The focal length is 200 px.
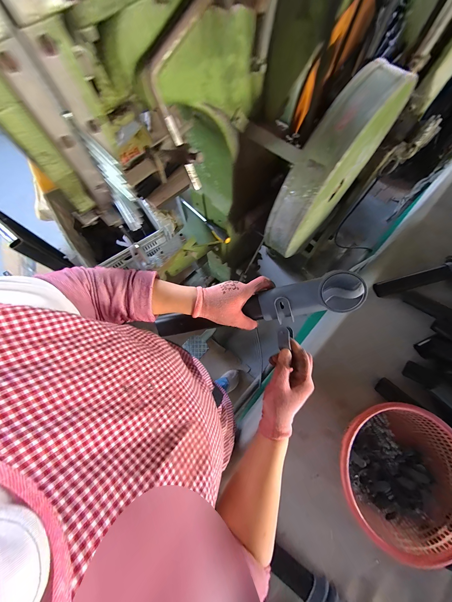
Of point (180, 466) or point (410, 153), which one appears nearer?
point (180, 466)

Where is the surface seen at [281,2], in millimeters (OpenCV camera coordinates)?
(78, -421, 288)

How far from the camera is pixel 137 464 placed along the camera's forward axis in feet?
0.590

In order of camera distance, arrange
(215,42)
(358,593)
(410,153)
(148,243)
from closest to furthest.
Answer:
1. (215,42)
2. (358,593)
3. (410,153)
4. (148,243)

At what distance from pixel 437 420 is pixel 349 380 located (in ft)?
0.642

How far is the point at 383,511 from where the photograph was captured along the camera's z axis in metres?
0.513

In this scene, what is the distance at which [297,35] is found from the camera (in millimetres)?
314

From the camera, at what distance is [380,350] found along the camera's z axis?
642mm

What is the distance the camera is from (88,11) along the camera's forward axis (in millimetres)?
134

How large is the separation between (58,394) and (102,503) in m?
0.089

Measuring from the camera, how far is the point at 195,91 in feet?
1.003

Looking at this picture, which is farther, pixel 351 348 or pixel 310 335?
pixel 310 335

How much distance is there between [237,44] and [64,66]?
1.011 ft

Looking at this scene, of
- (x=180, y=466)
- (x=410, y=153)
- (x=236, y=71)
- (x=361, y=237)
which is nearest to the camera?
(x=180, y=466)

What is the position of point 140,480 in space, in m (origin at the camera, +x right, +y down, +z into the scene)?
(-0.071, 0.151, 0.172)

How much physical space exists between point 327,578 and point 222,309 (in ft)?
2.241

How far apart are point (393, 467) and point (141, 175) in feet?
2.830

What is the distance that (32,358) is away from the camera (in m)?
0.177

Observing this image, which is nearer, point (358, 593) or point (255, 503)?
point (255, 503)

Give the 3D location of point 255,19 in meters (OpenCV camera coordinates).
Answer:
(0.043, -0.407, 0.295)

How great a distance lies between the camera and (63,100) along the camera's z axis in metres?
0.151

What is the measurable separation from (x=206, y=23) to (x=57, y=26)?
0.243 m

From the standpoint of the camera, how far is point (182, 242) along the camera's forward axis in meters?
0.634
